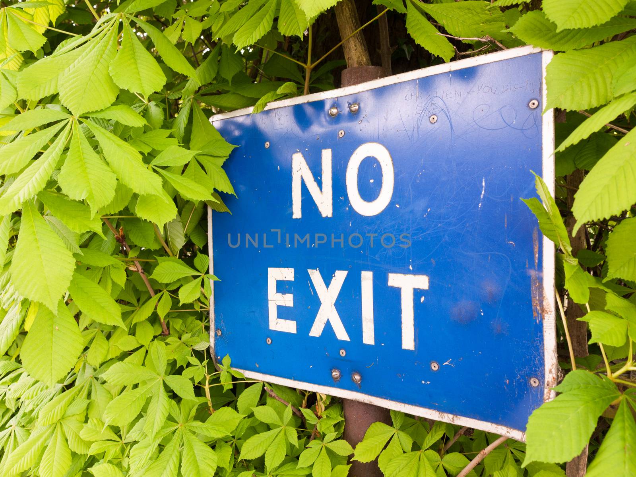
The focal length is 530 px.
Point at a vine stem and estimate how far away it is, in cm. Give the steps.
Location: (137, 266)
Edges: (103, 217), (169, 334)
Size in the image = √((169 − 103)² + (334 − 217)²) = 134 px
Actual size ≈ 22.0 cm
Depth = focal length × actual size / size in the image = 530 × 22.0 / 134 = 87.0 cm
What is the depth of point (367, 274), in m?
0.693
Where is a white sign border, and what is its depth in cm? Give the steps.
Location: (547, 243)
Edges: (411, 412), (458, 62)
Size in the image = √((458 − 411)² + (412 − 62)²) = 353 px
Actual size ≈ 39.4 cm
Depth = focal length × actual size / size in the image = 530 × 39.4 / 353 = 59.2 cm
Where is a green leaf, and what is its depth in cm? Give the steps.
Location: (41, 260)
Edges: (29, 201), (51, 309)
Size in the image = √((51 − 29)² + (309 − 201)²) = 110 px
Actual size ≈ 12.9 cm
Depth = focal length × actual size / size in the image = 530 × 12.9 / 110 = 62.2 cm
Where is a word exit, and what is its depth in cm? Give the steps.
Location: (330, 302)
Edges: (268, 299), (412, 306)
Size in the image = √((412 − 268)² + (306 − 299)²) = 144 px
Actual size ≈ 19.3 cm
Depth = focal length × actual size / size in the image = 530 × 19.3 / 144 = 71.0 cm
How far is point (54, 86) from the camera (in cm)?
65.9
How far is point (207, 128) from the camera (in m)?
0.842
